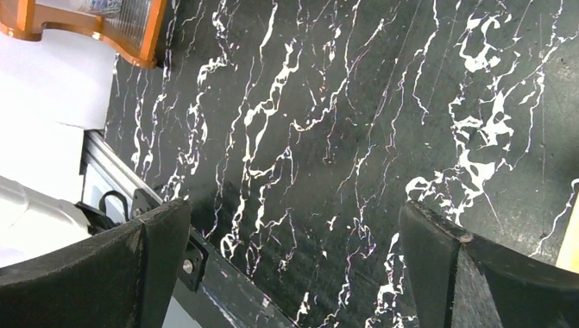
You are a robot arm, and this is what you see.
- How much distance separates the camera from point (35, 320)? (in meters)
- 0.068 meters.
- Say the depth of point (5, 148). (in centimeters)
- 66.5 centimeters.
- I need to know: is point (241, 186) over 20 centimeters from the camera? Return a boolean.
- True
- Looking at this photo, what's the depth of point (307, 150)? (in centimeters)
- 38.9 centimeters.
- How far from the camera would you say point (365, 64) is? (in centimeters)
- 33.7 centimeters.
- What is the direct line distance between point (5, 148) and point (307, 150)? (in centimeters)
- 57.5 centimeters.
